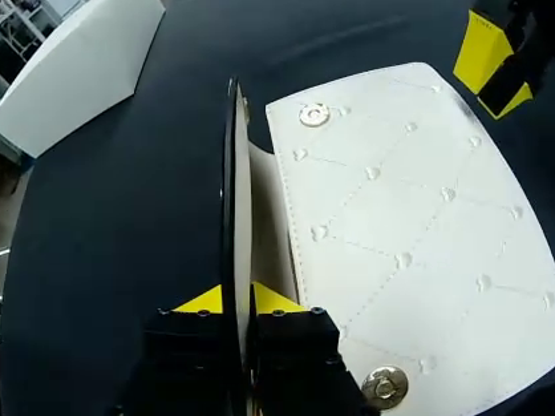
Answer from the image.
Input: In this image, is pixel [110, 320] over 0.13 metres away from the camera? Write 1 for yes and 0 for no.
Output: 1
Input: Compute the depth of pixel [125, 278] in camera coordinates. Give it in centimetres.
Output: 23.1 centimetres
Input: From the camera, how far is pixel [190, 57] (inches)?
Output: 14.6 inches
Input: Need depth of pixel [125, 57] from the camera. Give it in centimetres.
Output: 36.4 centimetres
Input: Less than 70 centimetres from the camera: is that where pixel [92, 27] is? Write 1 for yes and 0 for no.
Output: 1
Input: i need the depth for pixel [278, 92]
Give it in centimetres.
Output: 27.6 centimetres
